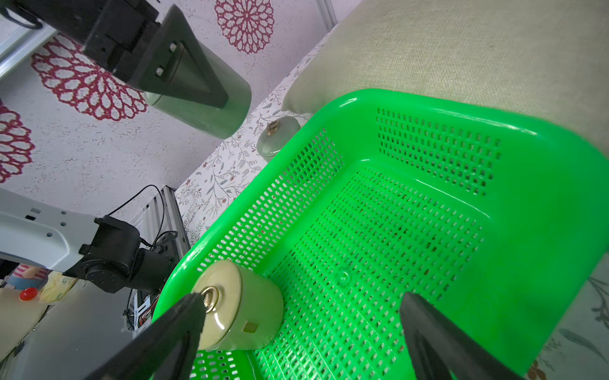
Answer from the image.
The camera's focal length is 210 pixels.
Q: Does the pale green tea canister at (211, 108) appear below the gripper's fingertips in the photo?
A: no
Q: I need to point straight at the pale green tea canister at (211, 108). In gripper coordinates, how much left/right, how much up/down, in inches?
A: left: 4in, then up: 2in
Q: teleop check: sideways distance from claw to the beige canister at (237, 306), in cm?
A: left: 6cm
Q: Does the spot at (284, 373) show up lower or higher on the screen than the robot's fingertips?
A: lower
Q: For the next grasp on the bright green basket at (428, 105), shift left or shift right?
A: right
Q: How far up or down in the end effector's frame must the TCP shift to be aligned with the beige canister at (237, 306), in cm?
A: down: 10cm
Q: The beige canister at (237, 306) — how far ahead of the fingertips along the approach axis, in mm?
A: 73mm
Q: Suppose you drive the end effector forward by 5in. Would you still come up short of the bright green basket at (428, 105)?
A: yes
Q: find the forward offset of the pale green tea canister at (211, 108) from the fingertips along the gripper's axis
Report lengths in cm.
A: 17cm
